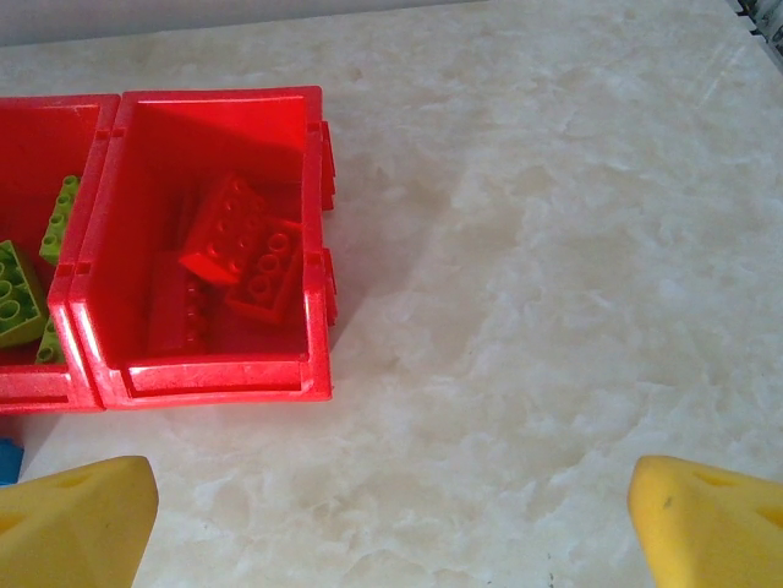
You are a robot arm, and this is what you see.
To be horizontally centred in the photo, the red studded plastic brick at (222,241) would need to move right.
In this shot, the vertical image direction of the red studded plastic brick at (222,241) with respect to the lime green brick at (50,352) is up.
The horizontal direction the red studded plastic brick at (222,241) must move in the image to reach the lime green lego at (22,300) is left.
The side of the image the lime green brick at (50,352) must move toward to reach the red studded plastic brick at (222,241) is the right.
